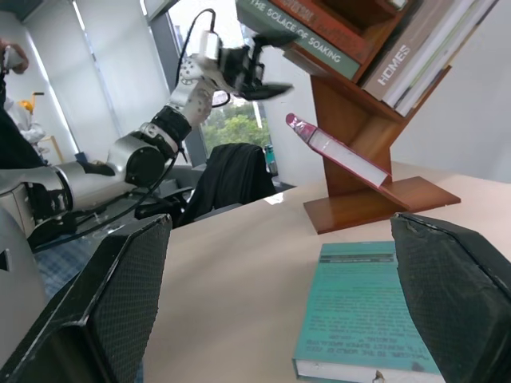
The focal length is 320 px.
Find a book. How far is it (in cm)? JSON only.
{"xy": [331, 152], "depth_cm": 50.3}
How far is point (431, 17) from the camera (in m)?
0.50
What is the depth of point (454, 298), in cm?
6.9
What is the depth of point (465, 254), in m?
0.07
